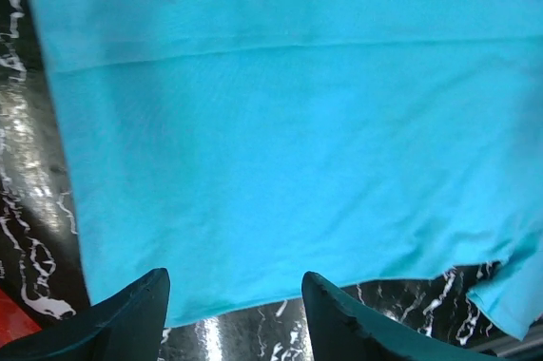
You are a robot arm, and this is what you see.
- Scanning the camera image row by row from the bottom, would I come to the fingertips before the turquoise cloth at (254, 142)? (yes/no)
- yes
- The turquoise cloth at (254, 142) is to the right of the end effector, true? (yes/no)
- yes
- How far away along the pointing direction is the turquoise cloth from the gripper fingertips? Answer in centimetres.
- 11.7 cm
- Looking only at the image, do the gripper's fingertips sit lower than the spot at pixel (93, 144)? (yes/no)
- yes
